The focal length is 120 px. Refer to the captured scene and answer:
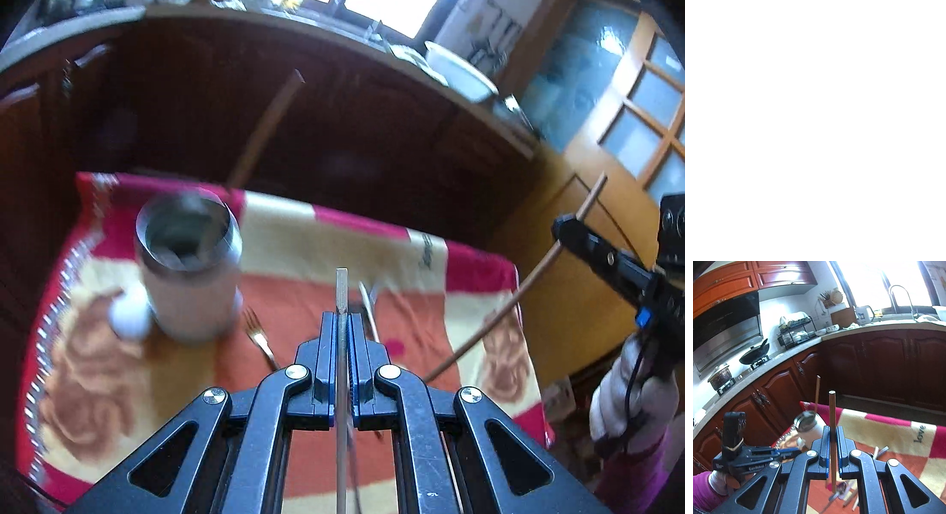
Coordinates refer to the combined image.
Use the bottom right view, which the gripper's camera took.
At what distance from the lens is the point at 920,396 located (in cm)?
74.4

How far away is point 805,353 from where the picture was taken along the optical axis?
1.074 meters

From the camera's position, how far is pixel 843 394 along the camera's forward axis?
1445 millimetres

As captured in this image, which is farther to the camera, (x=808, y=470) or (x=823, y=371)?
(x=823, y=371)

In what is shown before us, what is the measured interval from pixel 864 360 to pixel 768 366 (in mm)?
788

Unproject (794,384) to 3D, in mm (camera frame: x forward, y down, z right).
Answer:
(1020, -28, -219)

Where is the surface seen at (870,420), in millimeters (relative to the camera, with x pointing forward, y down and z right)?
(352, 107, 166)

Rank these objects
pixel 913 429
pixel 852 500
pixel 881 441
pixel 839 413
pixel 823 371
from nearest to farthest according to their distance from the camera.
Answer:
pixel 852 500
pixel 913 429
pixel 881 441
pixel 839 413
pixel 823 371

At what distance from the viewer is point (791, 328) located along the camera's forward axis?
1315 millimetres

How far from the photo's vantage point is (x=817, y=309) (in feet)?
5.161

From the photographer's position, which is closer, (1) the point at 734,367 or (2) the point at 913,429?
(2) the point at 913,429

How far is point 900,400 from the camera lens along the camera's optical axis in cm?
91.9

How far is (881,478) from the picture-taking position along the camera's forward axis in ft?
0.177

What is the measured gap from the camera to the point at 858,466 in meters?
0.064

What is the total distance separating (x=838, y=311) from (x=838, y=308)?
0.159 feet

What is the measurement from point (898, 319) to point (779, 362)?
127.8cm

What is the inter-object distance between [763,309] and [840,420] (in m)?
1.619

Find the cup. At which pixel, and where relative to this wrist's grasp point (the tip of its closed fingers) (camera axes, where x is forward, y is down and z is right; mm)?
[809,426], offset (215, 66, -42)
